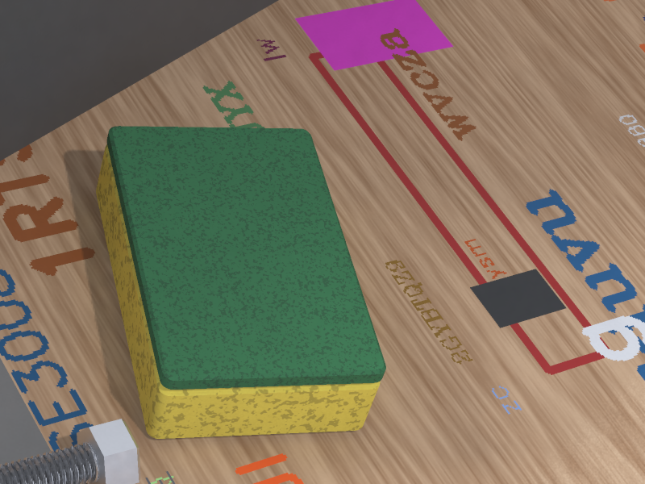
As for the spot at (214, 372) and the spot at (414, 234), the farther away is the spot at (414, 234).
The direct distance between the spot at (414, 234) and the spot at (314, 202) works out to 2 inches.
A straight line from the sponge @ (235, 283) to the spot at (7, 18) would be 4 inches long.
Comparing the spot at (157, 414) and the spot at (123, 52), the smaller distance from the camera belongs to the spot at (157, 414).
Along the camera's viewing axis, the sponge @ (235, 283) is 22 inches out.
